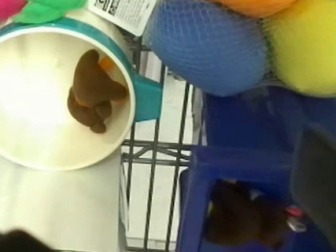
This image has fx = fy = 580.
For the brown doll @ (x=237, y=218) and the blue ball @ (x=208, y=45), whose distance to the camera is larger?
the brown doll

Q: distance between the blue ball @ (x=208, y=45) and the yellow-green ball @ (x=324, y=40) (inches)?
roughly 2.9 inches

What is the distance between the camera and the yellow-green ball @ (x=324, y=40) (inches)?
roughly 15.6 inches

